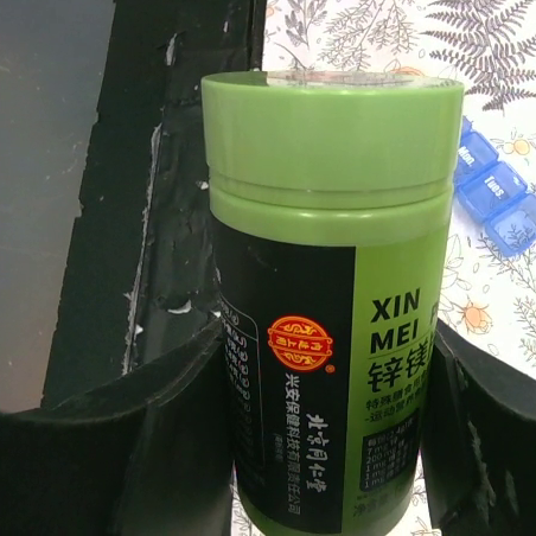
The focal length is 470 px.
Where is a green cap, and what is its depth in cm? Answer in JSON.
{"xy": [313, 139], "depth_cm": 6.9}
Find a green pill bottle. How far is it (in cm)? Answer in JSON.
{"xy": [331, 163], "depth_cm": 7.0}
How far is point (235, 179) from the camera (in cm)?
7.7
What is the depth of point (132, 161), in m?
0.353
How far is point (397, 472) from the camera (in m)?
0.108
